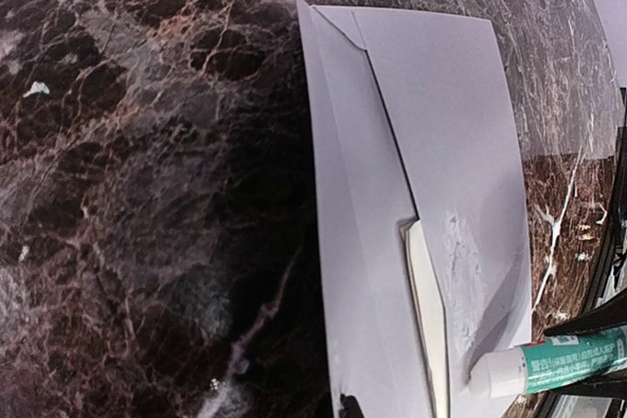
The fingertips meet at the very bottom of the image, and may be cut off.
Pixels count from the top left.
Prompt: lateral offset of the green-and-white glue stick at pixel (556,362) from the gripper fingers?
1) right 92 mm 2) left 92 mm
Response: 1

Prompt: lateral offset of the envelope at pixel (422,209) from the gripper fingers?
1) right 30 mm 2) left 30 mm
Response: 1

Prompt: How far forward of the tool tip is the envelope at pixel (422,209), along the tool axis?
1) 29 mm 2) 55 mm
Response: 2

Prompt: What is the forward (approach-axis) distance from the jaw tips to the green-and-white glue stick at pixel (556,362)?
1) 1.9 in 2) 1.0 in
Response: 2

